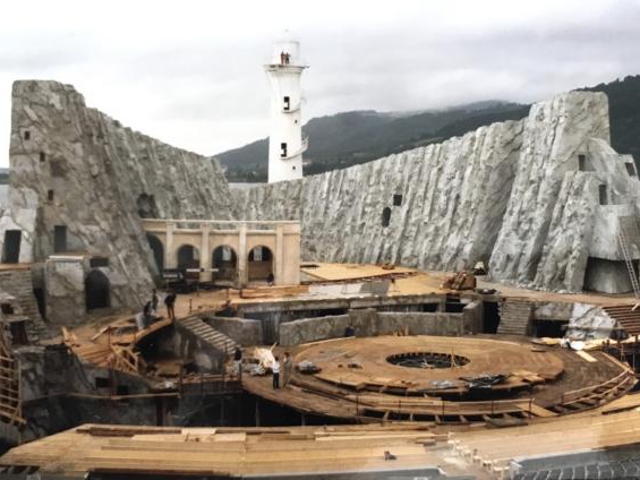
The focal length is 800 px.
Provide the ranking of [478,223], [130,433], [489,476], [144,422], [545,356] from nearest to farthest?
1. [489,476]
2. [130,433]
3. [144,422]
4. [545,356]
5. [478,223]

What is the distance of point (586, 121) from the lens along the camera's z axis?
165 feet

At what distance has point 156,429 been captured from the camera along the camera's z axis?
72.2 ft

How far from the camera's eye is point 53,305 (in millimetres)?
35986

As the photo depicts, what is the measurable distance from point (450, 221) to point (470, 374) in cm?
2719

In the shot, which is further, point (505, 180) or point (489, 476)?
point (505, 180)

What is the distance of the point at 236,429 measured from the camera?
72.2 feet

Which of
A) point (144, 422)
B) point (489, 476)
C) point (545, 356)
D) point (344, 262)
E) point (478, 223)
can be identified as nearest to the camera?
point (489, 476)

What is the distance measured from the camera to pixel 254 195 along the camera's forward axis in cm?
7184

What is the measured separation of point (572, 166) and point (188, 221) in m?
24.2

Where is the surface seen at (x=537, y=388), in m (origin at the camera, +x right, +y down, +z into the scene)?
(8.14, 5.58, 29.91)

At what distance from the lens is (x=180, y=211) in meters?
58.1

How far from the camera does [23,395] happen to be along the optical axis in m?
28.9

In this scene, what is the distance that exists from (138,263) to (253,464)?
86.6 ft

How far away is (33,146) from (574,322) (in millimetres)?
29181

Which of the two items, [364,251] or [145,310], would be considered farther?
[364,251]

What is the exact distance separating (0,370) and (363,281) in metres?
26.3

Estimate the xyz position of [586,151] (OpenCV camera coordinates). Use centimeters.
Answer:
(1680, -561, 5045)

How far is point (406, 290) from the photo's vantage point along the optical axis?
4644 cm

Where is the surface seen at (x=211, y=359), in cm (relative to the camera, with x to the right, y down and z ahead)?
(-474, 521, 3472)

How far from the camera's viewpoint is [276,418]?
98.7 ft

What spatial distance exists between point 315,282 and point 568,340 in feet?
58.0

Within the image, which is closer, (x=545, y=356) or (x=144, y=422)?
(x=144, y=422)
